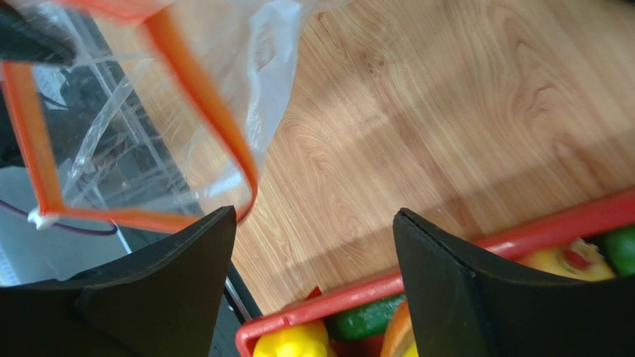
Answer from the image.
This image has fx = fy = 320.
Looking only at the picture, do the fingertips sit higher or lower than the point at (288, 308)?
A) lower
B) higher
B

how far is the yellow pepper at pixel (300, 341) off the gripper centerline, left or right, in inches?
Left: 0.4 inches

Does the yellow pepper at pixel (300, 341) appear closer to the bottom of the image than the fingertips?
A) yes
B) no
A

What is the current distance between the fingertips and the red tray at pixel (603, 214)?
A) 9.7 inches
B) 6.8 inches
B

